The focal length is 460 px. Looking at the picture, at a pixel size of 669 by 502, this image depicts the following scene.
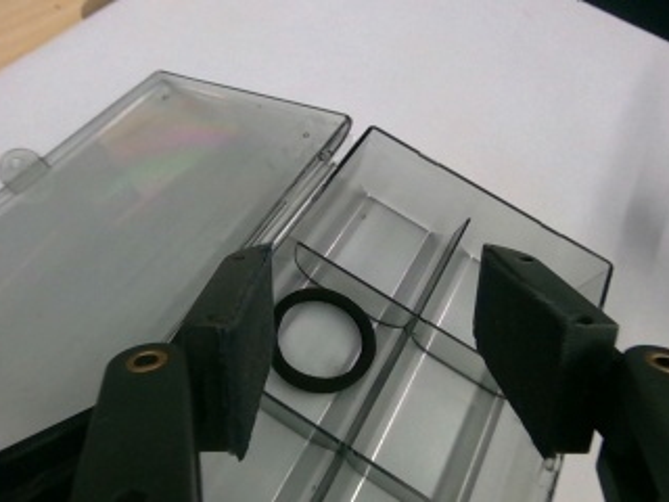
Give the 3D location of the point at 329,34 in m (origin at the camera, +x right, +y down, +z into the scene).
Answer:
(-0.003, -0.145, 0.303)

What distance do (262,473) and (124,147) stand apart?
169 millimetres

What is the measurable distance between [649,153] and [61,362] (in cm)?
36.1

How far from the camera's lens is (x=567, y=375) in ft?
0.230

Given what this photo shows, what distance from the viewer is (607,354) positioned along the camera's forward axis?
6.9 cm

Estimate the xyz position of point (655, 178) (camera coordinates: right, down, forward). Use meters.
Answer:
(0.209, -0.047, 0.292)

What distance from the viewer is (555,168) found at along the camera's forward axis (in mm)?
281

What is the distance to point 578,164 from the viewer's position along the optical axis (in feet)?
0.940

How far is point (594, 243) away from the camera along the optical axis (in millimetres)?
258

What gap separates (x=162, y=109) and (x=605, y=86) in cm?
30.8

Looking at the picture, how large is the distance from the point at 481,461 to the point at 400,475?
3.6 centimetres

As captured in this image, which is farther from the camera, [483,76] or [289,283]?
[483,76]

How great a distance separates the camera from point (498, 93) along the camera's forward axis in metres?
0.305

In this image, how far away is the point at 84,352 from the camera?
0.596 ft

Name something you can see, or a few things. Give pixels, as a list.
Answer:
- clear smoky plastic divider box (542, 245)
- flat black rubber ring (325, 339)

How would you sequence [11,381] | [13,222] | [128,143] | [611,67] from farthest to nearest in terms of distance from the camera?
[611,67] → [128,143] → [13,222] → [11,381]

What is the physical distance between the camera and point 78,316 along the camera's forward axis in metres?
0.188

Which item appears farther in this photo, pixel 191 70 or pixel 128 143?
pixel 191 70
